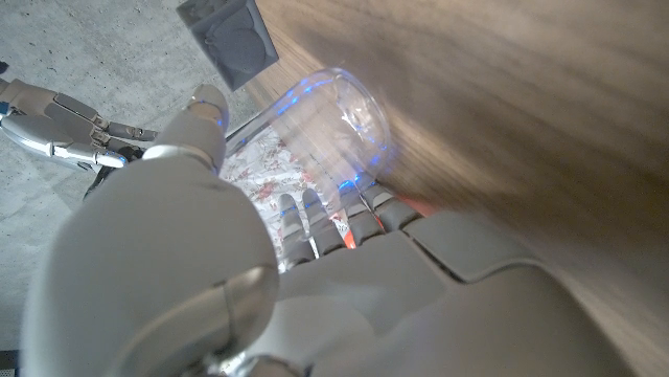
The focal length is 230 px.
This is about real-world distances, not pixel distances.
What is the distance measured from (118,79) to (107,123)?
0.49 metres

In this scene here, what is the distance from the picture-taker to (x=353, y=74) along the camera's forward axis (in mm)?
115

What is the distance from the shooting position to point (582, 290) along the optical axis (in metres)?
0.07

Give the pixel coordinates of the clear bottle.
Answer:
(326, 120)

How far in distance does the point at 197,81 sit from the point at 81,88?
1.009 ft

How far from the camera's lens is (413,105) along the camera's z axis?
0.303ft

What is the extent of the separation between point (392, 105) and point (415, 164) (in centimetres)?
3.1

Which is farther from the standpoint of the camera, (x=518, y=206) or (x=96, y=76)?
(x=96, y=76)

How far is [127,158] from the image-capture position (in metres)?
0.32

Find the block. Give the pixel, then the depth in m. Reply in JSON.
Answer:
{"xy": [230, 37], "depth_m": 0.192}

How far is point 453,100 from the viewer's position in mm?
74

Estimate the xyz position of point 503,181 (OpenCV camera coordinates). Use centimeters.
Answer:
(5.6, -0.4, 7.6)

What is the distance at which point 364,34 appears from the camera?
9.3 cm

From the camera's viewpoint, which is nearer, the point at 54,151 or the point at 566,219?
the point at 566,219

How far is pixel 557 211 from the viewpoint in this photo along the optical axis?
0.213 feet

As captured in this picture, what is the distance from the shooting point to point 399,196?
6.44 inches

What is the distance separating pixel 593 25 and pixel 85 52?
99.2 cm

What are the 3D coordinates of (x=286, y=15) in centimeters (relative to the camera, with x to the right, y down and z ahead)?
(-2.7, -10.4, 14.9)

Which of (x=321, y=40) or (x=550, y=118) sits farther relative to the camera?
(x=321, y=40)
